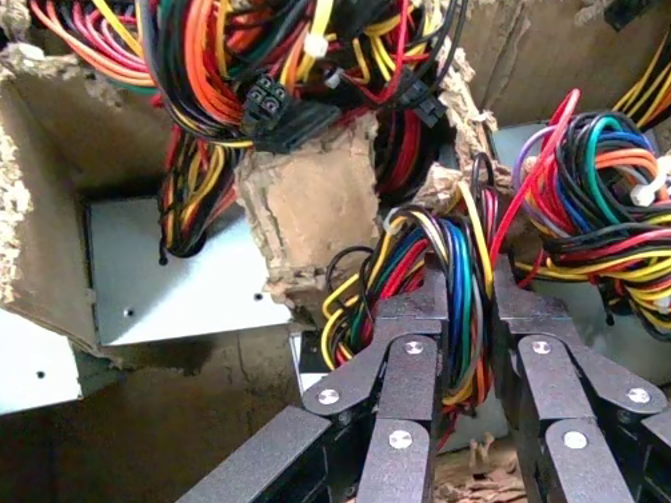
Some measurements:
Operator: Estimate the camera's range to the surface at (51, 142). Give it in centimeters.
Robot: Approx. 22.9 cm
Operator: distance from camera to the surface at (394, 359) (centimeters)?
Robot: Approx. 10.8 cm
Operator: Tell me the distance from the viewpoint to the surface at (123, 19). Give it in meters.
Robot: Approx. 0.190 m
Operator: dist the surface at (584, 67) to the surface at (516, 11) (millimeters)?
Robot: Approx. 53 mm
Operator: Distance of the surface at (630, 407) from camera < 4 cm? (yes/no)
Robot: No
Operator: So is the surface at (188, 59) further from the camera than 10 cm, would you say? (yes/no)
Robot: Yes
